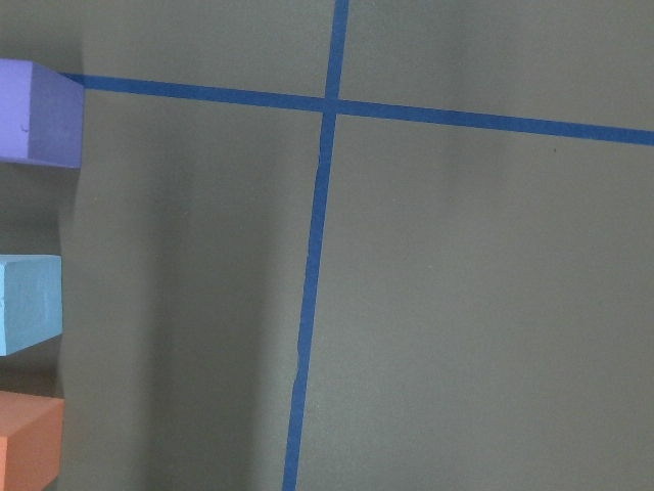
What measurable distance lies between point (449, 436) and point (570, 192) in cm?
20.2

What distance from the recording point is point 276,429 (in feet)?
1.176

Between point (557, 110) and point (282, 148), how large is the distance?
20.0cm

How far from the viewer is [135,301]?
0.355 metres

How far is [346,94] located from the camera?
0.342m

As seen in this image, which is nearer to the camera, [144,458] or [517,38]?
[517,38]

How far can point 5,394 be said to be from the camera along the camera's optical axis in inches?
14.03

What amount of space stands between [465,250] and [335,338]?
116 mm

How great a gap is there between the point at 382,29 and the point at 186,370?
0.291 m

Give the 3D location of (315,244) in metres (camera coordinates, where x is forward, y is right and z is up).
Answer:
(0.350, -0.009, -0.001)

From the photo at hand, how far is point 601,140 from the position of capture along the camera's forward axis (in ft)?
1.115

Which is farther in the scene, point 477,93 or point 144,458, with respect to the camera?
point 144,458

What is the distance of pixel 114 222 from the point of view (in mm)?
352

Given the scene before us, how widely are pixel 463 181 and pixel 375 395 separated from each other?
0.172 m

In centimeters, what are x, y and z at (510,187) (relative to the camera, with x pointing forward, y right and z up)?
(34.4, 13.3, 4.1)

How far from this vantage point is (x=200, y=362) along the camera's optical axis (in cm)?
35.7

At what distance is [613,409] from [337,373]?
8.18 inches

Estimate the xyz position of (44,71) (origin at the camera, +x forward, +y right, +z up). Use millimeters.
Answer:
(299, -180, 110)

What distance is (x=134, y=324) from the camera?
1.169ft

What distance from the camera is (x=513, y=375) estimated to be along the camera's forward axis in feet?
1.154
